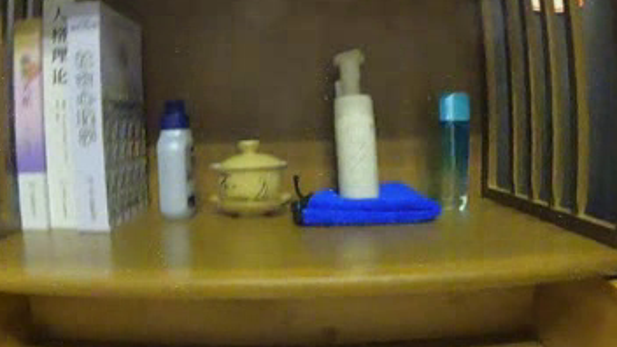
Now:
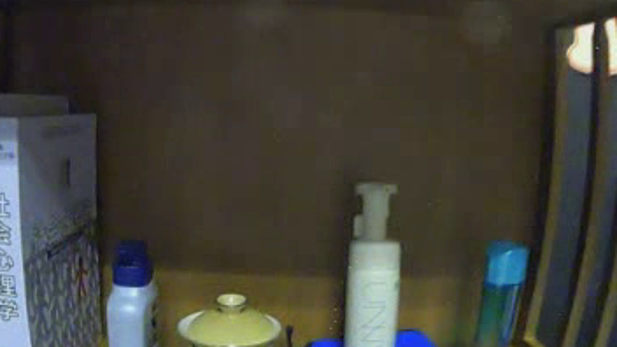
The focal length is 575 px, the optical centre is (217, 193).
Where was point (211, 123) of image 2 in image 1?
[225, 31]
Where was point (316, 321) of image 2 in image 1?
[318, 179]
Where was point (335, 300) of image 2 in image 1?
[331, 161]
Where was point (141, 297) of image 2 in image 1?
[182, 138]
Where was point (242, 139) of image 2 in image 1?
[249, 41]
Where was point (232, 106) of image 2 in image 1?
[239, 17]
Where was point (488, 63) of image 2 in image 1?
out of view
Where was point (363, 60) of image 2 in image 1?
out of view
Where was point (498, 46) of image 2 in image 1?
out of view
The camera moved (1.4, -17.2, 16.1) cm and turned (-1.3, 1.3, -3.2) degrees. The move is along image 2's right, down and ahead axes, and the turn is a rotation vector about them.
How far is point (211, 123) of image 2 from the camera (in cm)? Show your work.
Same point in image 1: (225, 31)
Lens distortion: too large to triangulate
Depth ≈ 52.1 cm
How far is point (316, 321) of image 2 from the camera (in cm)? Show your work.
Same point in image 1: (318, 179)
Lens distortion: too large to triangulate
Depth ≈ 54.3 cm
